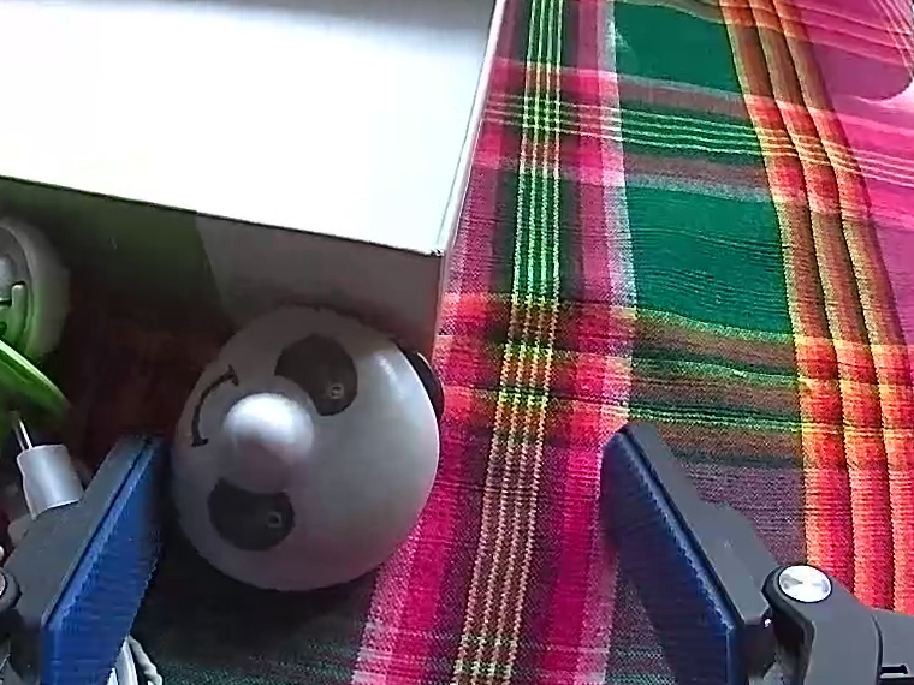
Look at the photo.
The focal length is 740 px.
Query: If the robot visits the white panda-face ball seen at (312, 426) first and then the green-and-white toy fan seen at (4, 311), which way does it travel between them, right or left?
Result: left
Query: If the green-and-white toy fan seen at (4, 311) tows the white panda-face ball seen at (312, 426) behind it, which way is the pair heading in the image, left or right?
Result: left
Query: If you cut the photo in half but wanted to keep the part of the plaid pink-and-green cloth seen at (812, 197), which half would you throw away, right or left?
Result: left
